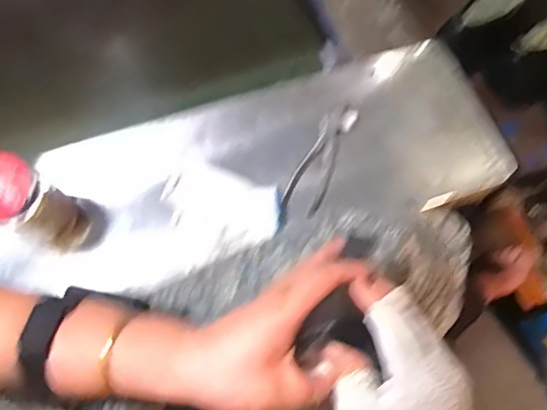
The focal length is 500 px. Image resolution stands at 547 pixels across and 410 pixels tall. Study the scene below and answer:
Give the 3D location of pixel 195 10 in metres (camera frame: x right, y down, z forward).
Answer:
(-0.150, -0.377, 0.975)

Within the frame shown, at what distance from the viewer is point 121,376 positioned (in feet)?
1.099

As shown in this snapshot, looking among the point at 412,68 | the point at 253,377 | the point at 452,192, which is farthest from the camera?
the point at 412,68

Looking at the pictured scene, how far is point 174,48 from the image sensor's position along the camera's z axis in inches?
39.22

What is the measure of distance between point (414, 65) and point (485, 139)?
0.140 m

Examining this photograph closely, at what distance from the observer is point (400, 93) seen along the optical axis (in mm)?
678

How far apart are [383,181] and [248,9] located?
56.0 cm

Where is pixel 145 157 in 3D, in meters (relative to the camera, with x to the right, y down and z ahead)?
(-0.162, -0.060, 0.638)

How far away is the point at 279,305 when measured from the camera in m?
0.337

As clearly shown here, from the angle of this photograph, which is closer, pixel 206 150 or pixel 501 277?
pixel 206 150

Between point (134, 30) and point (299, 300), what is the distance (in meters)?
0.774

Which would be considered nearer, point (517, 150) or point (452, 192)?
point (452, 192)

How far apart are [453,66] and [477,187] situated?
0.601ft

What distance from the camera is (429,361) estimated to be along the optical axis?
0.299m

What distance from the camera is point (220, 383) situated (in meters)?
0.321

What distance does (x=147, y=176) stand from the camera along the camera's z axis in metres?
0.636

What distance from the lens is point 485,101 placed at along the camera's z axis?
2.569 ft

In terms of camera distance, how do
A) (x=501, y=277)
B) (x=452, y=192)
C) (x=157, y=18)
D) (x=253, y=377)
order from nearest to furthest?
1. (x=253, y=377)
2. (x=452, y=192)
3. (x=501, y=277)
4. (x=157, y=18)

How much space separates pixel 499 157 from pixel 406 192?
0.132 m

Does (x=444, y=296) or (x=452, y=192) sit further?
(x=452, y=192)

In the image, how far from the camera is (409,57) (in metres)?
0.692

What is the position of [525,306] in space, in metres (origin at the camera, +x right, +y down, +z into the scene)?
(0.588, 0.237, 1.156)

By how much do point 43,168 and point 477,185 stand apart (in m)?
0.545
